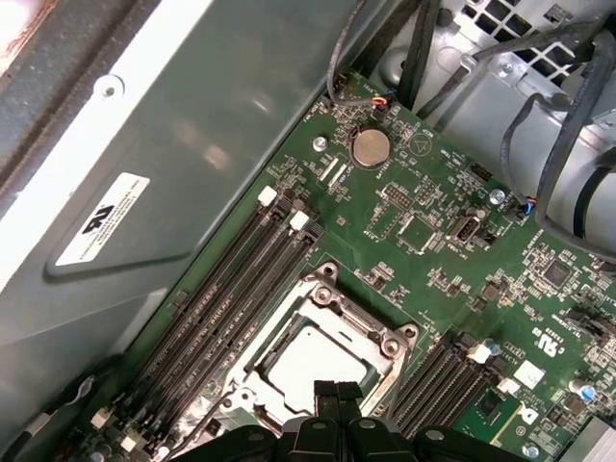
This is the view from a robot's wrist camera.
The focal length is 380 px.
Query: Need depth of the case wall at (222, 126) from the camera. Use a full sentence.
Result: In this image, the depth of the case wall at (222, 126) is roughly 131 mm.
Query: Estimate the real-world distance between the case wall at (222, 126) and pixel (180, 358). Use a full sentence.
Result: distance from the case wall at (222, 126) to pixel (180, 358) is roughly 140 mm
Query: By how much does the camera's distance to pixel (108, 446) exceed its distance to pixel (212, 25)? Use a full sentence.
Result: The extra depth of pixel (108, 446) over pixel (212, 25) is 130 mm.
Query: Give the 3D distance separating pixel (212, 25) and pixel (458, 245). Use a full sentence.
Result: The distance from pixel (212, 25) to pixel (458, 245) is 168 mm.
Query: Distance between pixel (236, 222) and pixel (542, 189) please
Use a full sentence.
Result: In the real scene, pixel (236, 222) and pixel (542, 189) are separated by 151 mm, point to point.
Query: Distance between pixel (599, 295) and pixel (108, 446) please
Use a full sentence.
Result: Taking depth into account, pixel (599, 295) and pixel (108, 446) are 287 mm apart.
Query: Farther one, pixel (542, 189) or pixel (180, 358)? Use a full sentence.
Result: Given pixel (542, 189) and pixel (180, 358), the farther one from the lens is pixel (180, 358).
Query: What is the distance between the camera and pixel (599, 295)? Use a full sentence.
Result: From the lens, pixel (599, 295) is about 205 mm away.
